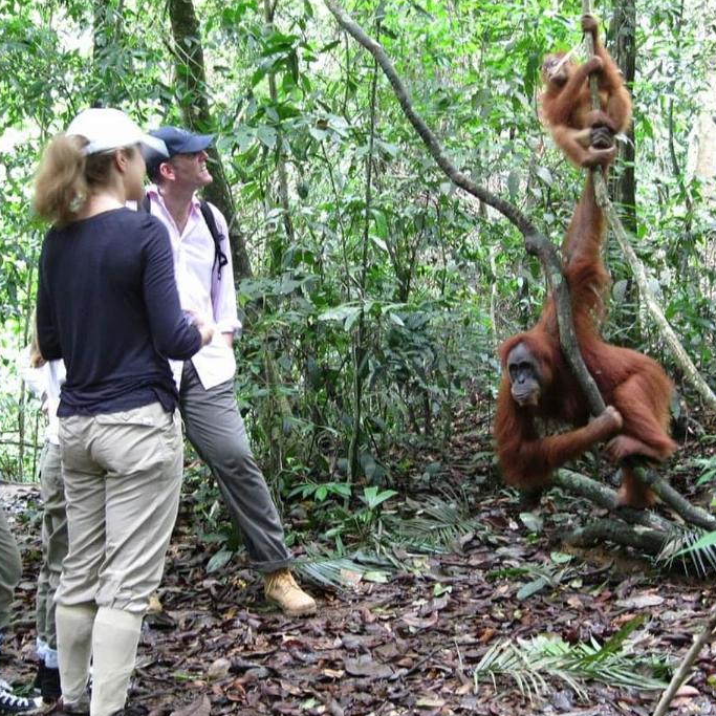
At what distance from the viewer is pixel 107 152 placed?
3.03 m

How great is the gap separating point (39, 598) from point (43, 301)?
124cm

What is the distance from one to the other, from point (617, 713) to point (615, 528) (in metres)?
1.49

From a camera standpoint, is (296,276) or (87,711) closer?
(87,711)

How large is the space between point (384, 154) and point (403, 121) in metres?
0.75

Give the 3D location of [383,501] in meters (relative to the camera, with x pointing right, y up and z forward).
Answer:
(0.13, -0.77, 5.42)

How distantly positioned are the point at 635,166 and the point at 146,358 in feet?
15.4

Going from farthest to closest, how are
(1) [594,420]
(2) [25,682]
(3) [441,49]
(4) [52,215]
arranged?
(3) [441,49], (1) [594,420], (2) [25,682], (4) [52,215]

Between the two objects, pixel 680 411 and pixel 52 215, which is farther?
pixel 680 411

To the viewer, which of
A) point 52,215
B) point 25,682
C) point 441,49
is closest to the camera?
point 52,215

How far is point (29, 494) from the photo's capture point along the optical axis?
6.92 meters

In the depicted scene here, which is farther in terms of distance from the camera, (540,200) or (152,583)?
(540,200)

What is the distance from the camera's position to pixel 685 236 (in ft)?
21.7

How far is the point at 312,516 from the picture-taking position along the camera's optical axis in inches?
213

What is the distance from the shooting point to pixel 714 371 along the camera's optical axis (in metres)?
6.88

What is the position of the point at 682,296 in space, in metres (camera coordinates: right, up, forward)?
(2.08, 0.39, 6.54)

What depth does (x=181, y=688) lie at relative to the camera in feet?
12.2

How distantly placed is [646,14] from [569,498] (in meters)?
5.73

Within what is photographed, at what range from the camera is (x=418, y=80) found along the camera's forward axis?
23.4ft

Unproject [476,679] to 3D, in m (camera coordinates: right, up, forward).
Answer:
(0.41, -1.13, 3.53)

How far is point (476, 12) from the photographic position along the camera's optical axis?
9.24 m

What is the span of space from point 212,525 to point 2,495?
8.60 ft

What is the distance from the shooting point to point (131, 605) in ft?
9.89
